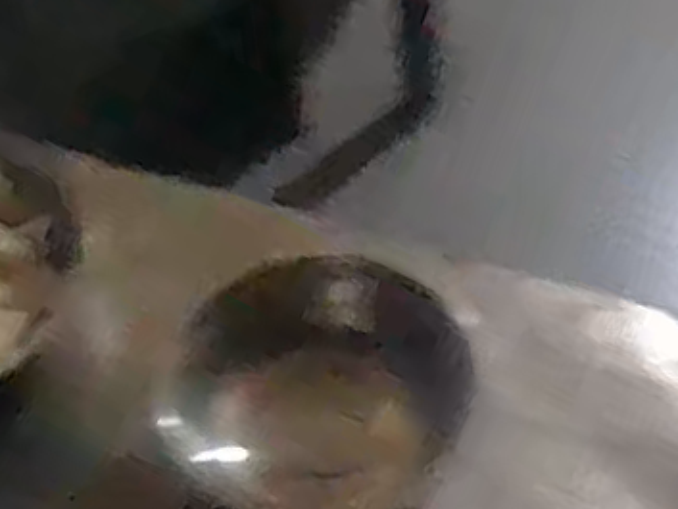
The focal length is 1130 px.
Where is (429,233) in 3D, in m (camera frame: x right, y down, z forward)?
(0.155, -0.036, 1.944)

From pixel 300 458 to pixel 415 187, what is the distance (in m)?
1.203

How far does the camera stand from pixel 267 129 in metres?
1.982

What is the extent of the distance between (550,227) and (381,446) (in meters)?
1.299

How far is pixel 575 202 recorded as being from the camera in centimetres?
200.4

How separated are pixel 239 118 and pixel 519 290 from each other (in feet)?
3.776

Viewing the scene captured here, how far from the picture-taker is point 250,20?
1.892 meters

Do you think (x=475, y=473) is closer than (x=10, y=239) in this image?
Yes

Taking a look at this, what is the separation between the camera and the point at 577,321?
84.7cm

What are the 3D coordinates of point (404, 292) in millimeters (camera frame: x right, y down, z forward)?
(47, 28, 813)

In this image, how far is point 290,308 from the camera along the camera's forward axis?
79.5cm

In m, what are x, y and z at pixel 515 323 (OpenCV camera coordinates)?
(0.128, 0.050, 0.816)

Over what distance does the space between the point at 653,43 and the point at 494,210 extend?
0.392m

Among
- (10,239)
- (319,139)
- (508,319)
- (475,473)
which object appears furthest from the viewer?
(319,139)

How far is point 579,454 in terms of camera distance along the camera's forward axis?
748mm

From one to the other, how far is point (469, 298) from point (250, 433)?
196 mm

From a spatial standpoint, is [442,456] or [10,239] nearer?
[442,456]

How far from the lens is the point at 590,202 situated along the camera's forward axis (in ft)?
6.608

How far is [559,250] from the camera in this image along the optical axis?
2.011m

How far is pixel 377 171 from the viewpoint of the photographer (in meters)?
1.922

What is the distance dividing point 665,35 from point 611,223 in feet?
1.087

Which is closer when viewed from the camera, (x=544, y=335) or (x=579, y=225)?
(x=544, y=335)

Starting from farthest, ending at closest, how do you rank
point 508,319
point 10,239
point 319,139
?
1. point 319,139
2. point 10,239
3. point 508,319
